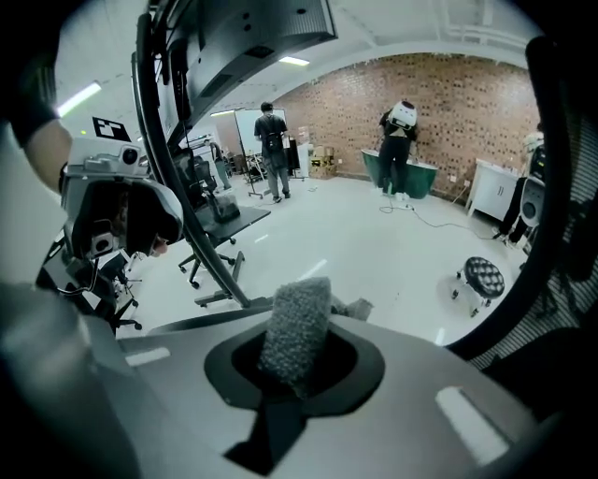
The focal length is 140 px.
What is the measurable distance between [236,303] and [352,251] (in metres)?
1.037

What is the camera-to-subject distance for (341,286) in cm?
94.3

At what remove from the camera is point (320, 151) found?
2.992 meters

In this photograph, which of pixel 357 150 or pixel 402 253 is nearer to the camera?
pixel 402 253

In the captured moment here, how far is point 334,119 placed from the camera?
8.464 feet

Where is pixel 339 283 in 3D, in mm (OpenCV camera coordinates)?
(287, 318, 963)

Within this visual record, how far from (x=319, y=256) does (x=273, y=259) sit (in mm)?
413

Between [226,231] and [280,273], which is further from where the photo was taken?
[280,273]

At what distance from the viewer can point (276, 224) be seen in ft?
5.864

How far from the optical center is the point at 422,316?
637 mm

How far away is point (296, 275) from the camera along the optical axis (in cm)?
108.4

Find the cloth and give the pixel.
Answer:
(297, 332)

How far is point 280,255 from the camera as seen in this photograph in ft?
4.253

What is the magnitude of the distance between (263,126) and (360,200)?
1.842m

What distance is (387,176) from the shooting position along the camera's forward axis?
1.920m

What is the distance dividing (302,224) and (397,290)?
121.3 cm

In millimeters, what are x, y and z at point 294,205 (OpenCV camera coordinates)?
(-73, -540, 2195)

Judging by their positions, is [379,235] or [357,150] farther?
[357,150]
